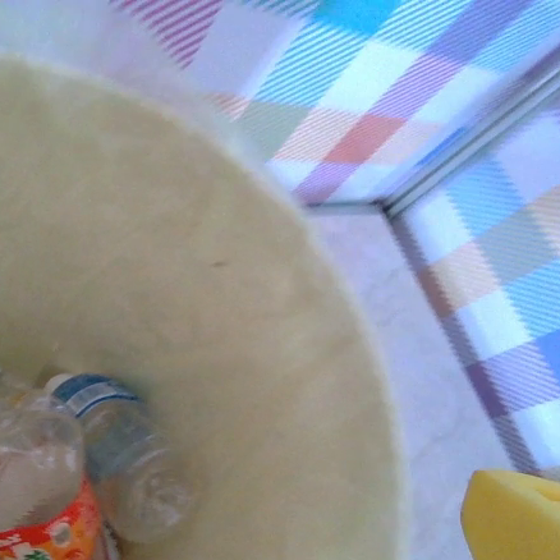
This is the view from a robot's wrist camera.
Which side of the frame should the arm head for if it wants to touch the red label at pixel 41,555: left or right?
Options: left | right
Answer: left
Starting at the middle of the photo, does the path to the pale yellow bin at pixel 7,205 head away from or towards the left border?
Options: towards | away from
Answer: towards
In a sideways sweep starting at the far right edge of the camera view, does the gripper line up with the red label at pixel 41,555 after or before its current spot?
Options: before | after
Answer: after
